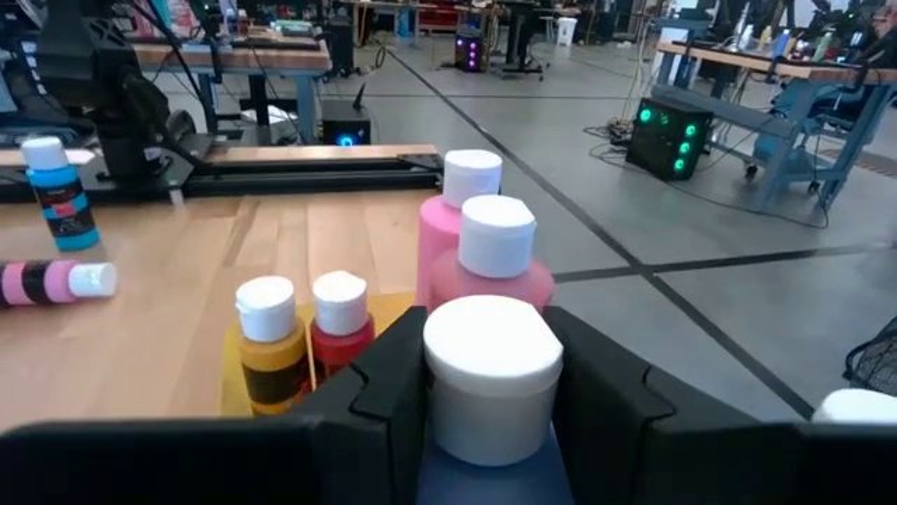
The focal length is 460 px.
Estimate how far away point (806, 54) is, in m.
2.633
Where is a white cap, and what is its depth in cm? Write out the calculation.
Position in the image: (496, 216)
Endpoints: (492, 276), (502, 197)
Span in pixels = √((502 − 492)² + (276 − 197)²) = 80 px
Real span ≈ 3.0 cm
Depth = focal length × real span / span in pixels = 460 × 3.0 / 80 = 17.2 cm
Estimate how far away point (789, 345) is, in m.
1.686
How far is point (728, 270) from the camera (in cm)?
215.0
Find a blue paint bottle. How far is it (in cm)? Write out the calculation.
Position in the image: (51, 173)
Endpoints: (38, 137), (82, 248)
Span in pixels = √((82 − 38)² + (248 − 137)²) = 119 px
Real span ≈ 10.2 cm
Depth = focal length × real span / span in pixels = 460 × 10.2 / 119 = 39.4 cm
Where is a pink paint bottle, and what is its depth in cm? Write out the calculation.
Position in the image: (38, 282)
Endpoints: (57, 260), (59, 302)
Span in pixels = √((59 − 57)² + (302 − 260)²) = 42 px
Real span ≈ 3.2 cm
Depth = focal length × real span / span in pixels = 460 × 3.2 / 42 = 35.0 cm
